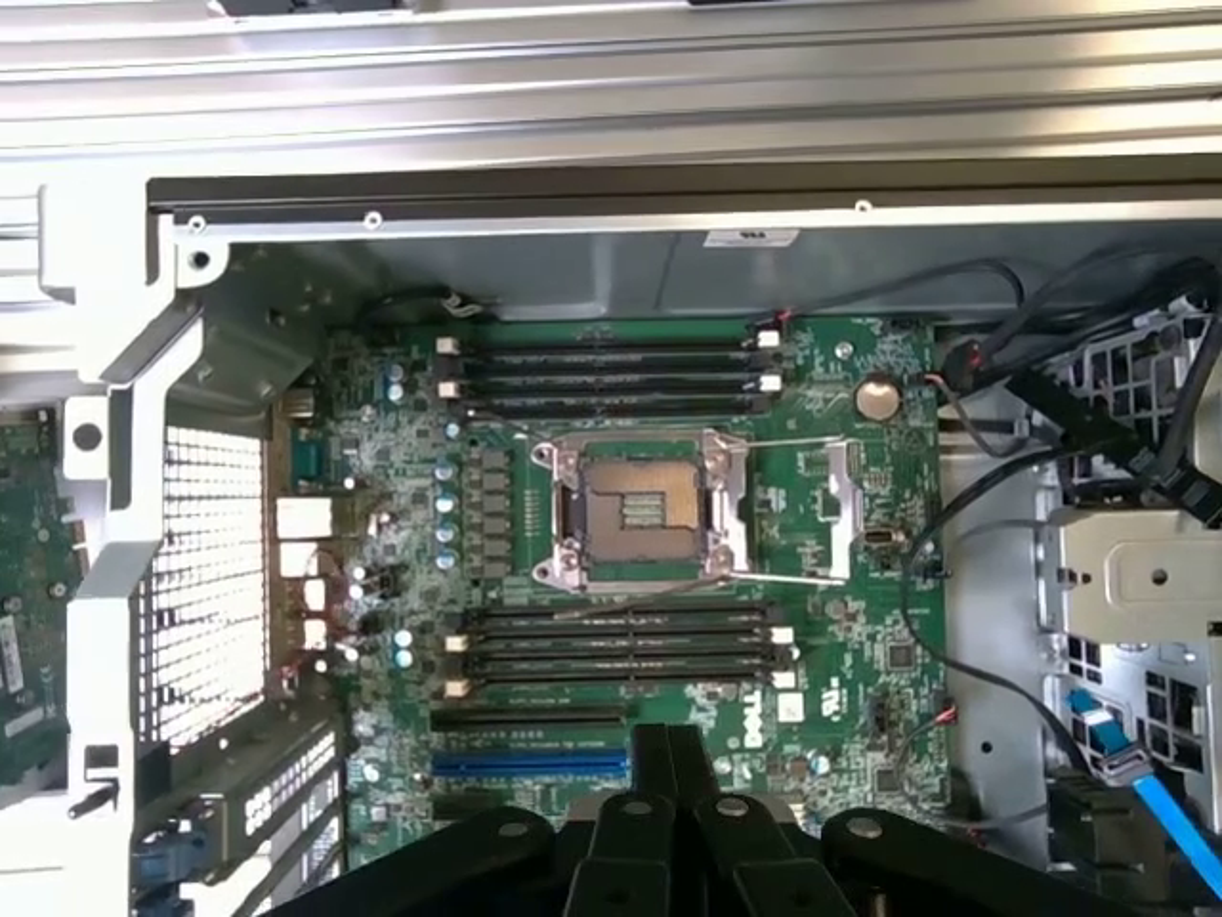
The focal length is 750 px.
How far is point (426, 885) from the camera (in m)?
0.088
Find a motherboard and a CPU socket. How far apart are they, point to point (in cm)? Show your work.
Motherboard: pixel (608, 526), depth ≈ 35.5 cm
CPU socket: pixel (646, 520), depth ≈ 35.7 cm
Gap across the image ≈ 1.8 cm
Depth gap = 35.7 - 35.5 = 0.2 cm
Distance = √(gap across the image² + depth gap²) = √(1.8² + 0.2²) = 1.8 cm
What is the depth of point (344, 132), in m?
0.381
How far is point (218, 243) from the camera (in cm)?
21.1
